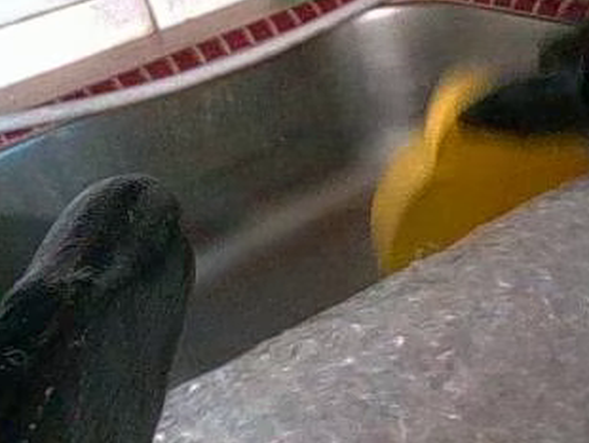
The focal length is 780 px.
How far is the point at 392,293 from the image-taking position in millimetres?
198

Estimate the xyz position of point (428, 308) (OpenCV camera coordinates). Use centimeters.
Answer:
(3.4, 2.2, 19.2)

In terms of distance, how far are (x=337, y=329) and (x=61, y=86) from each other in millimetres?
373

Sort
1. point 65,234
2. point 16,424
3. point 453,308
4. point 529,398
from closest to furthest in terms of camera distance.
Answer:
point 16,424 → point 65,234 → point 529,398 → point 453,308

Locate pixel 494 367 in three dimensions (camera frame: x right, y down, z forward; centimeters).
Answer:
(4.7, 3.4, 17.4)

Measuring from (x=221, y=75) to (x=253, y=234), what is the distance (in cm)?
11.5

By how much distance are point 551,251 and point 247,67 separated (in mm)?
343

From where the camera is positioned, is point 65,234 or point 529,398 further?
point 529,398

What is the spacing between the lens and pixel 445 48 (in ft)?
1.767

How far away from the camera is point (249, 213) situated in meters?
0.550

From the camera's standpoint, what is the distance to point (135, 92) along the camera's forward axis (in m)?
0.482

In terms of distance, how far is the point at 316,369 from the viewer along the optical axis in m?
0.179

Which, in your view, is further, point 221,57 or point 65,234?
point 221,57

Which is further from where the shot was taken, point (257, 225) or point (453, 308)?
point (257, 225)

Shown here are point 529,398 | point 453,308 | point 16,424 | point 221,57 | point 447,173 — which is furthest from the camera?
point 221,57

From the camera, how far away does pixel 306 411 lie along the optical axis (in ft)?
0.558

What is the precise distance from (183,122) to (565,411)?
0.383 m

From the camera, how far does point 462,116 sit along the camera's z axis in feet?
1.015

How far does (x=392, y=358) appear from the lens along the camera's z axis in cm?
18.0

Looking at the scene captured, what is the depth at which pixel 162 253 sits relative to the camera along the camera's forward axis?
0.096 meters

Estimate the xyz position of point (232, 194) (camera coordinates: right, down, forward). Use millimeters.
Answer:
(-42, -18, 541)

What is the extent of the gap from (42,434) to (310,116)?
496 mm
